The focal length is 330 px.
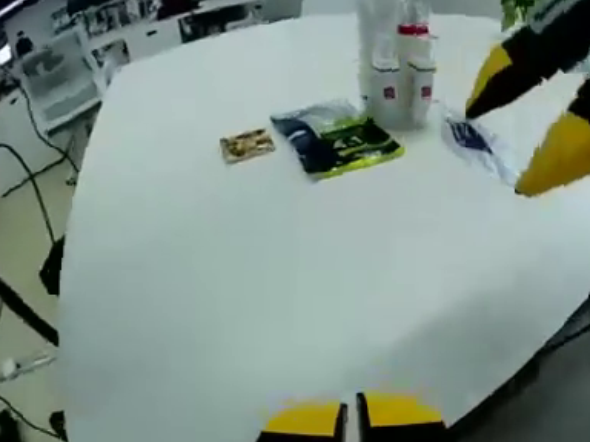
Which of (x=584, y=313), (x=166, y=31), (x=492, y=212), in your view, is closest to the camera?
(x=584, y=313)

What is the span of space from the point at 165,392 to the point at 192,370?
0.03 meters

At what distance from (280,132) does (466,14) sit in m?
2.91

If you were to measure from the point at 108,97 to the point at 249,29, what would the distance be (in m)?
0.52

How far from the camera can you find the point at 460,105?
1.457 feet

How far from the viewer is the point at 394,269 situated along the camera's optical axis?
247 mm

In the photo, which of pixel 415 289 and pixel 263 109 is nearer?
pixel 415 289

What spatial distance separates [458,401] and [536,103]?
23.08 inches

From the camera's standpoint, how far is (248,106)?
0.48 metres

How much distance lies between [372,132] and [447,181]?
114mm

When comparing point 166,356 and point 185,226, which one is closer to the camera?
point 166,356

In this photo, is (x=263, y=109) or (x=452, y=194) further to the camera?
(x=263, y=109)

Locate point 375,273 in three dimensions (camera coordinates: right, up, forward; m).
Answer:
(0.063, -0.041, 0.246)

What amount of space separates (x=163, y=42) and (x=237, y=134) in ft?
6.98

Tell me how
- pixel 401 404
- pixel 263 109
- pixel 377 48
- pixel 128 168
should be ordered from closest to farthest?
pixel 401 404, pixel 377 48, pixel 128 168, pixel 263 109

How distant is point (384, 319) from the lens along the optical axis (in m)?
0.22

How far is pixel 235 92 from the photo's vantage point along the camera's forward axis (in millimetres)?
528

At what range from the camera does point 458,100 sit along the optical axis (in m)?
0.46

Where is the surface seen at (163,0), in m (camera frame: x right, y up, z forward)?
(-1.058, 1.650, 1.882)

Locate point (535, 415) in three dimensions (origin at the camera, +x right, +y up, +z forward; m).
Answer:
(0.158, -0.131, 0.144)

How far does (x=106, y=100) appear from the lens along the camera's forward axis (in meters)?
0.66

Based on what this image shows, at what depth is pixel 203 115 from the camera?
0.48m

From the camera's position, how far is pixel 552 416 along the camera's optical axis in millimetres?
137
